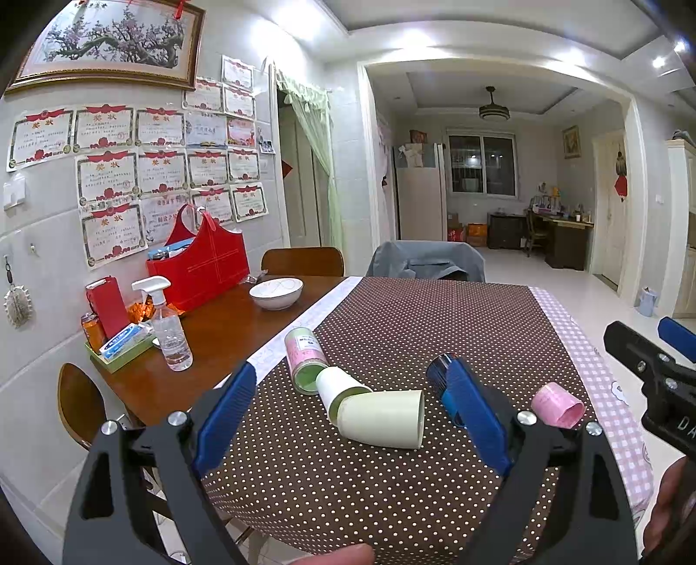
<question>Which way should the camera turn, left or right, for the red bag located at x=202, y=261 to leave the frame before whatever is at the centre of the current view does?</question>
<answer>Right.</answer>
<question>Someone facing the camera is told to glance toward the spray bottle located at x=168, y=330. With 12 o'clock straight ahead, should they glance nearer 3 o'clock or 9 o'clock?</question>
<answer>3 o'clock.</answer>
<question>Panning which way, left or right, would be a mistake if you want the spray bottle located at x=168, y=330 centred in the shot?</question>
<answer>Right.</answer>
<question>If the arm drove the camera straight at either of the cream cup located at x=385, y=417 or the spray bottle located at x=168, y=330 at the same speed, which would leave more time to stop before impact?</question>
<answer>The spray bottle.</answer>
